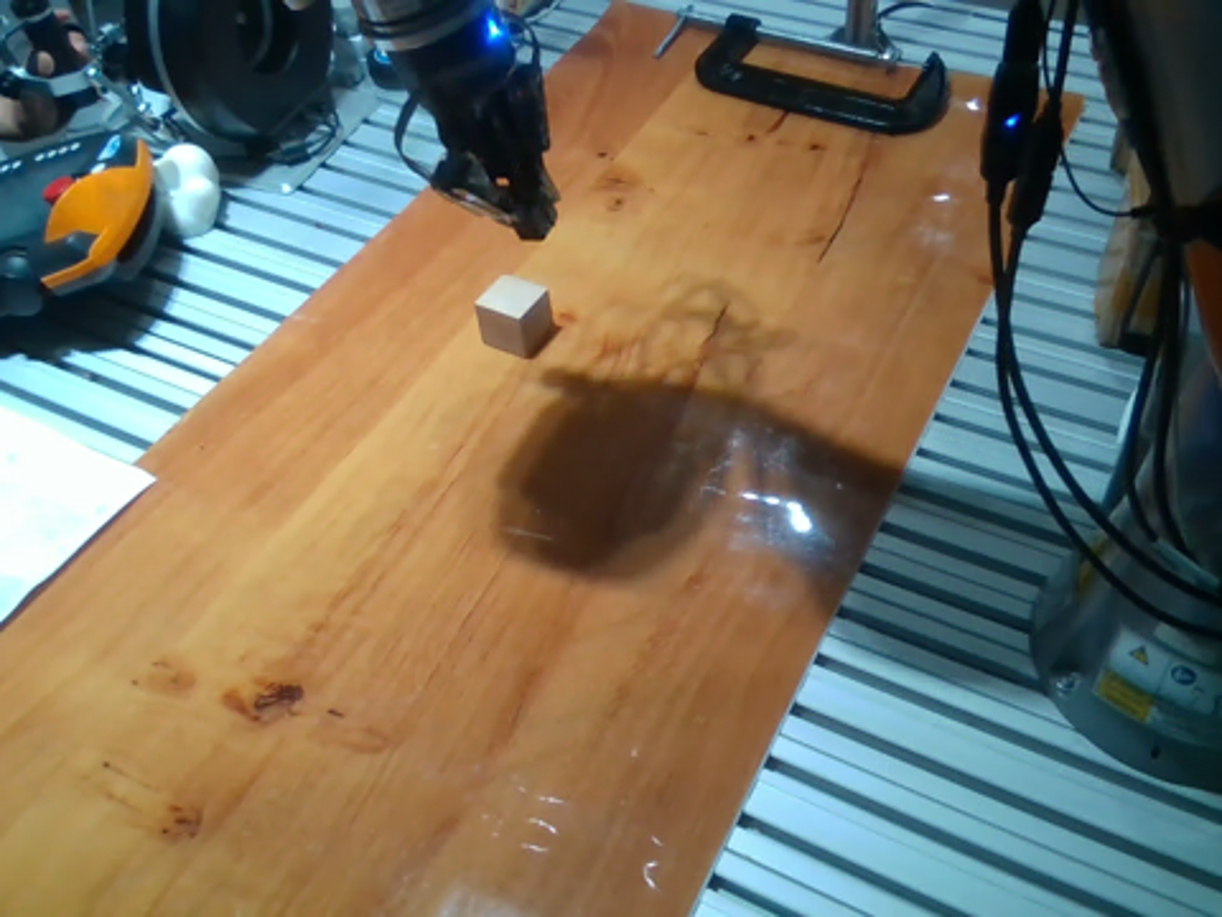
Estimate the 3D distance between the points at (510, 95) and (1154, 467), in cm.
47.2
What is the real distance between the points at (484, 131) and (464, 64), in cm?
5.5
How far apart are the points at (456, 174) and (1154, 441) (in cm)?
46.4
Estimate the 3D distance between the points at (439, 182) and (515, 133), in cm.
7.3
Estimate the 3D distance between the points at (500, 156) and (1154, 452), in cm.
45.6
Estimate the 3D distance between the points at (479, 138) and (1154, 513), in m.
0.481
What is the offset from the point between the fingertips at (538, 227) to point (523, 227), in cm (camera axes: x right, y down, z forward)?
-0.8, 0.5, -2.4
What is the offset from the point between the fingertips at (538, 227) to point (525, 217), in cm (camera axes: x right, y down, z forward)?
-0.6, -0.2, -2.7
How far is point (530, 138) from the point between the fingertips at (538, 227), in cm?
7.1
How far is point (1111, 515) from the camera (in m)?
0.720
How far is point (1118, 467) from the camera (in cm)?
72.4
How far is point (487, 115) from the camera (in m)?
0.765
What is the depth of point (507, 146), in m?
0.784
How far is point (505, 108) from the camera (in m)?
0.782
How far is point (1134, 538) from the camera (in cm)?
69.8
